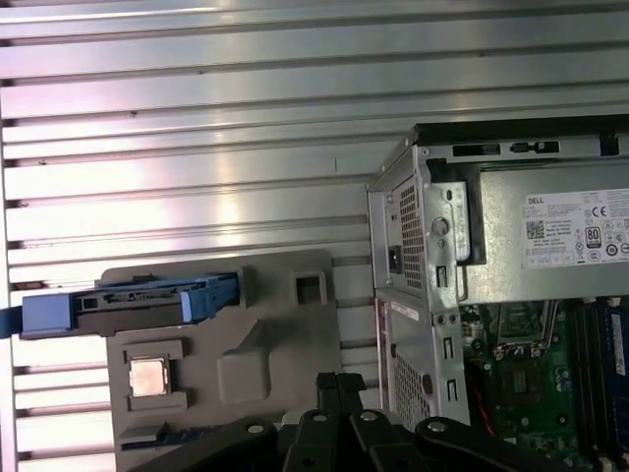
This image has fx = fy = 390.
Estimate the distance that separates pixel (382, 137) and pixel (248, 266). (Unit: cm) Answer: It comes to 18.3 cm.
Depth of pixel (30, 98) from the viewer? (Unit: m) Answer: About 0.381 m from the camera.
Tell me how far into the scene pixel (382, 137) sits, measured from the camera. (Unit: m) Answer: The depth is 0.387 m.
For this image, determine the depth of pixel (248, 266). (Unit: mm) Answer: I'd estimate 371 mm.
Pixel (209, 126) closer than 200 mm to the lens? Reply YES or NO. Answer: NO
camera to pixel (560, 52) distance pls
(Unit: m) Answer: About 0.396 m from the camera.
